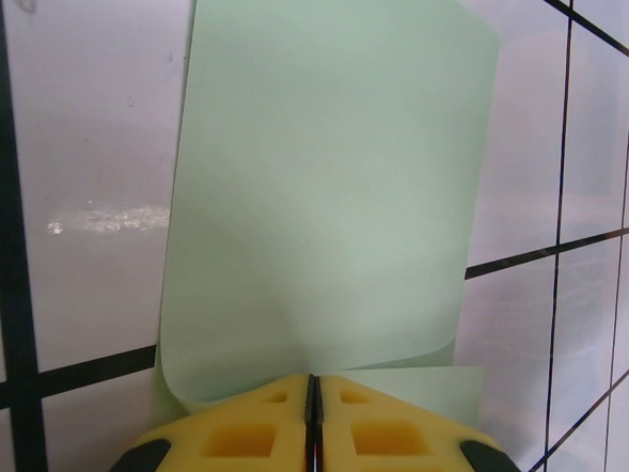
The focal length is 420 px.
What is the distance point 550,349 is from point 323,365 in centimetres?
14.3

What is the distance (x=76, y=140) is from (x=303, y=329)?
58 millimetres

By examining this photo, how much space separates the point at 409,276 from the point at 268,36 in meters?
0.07

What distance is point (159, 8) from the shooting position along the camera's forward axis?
0.07 meters

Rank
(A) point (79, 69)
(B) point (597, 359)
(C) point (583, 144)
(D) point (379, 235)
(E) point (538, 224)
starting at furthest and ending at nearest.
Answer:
(B) point (597, 359), (C) point (583, 144), (E) point (538, 224), (D) point (379, 235), (A) point (79, 69)

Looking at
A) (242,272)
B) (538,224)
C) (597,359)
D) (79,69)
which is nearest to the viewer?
(79,69)

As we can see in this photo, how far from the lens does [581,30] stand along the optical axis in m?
0.19

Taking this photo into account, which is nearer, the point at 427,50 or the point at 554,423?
the point at 427,50

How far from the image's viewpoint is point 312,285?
0.10 meters

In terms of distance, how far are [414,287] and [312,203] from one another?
0.04 m

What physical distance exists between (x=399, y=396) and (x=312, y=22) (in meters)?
0.10

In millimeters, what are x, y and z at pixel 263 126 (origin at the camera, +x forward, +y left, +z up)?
(84, 10, 22)

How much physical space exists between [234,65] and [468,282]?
0.10m

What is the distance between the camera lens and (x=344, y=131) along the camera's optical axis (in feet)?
0.32

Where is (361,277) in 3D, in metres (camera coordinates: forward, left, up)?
(0.106, -0.012, -0.010)

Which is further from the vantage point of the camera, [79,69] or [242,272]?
[242,272]

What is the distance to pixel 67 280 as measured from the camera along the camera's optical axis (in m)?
0.06

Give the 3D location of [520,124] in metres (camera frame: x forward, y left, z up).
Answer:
(0.157, -0.076, 0.041)

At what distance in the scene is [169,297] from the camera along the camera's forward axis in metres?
0.07

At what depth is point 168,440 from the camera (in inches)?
2.51

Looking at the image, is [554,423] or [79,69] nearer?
[79,69]

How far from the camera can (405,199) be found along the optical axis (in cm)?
11.5

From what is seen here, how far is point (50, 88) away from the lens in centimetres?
6.0
